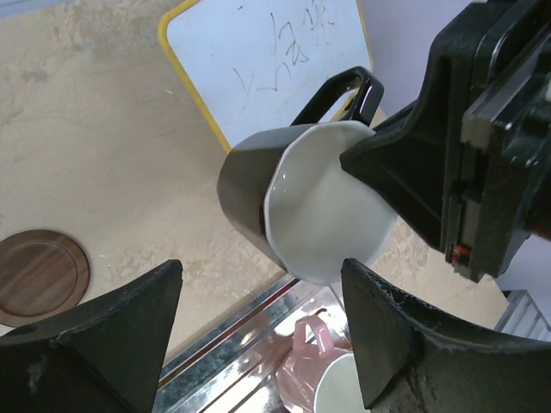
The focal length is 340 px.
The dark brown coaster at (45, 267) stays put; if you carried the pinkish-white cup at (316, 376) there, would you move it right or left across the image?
left

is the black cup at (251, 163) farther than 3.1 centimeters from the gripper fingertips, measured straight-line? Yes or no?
yes

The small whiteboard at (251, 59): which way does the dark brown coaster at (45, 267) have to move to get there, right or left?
right

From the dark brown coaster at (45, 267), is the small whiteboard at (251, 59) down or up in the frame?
up

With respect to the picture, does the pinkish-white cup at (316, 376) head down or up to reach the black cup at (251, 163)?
up

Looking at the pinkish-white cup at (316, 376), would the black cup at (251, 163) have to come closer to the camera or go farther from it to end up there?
farther

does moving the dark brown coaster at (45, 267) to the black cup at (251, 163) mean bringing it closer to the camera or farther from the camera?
closer

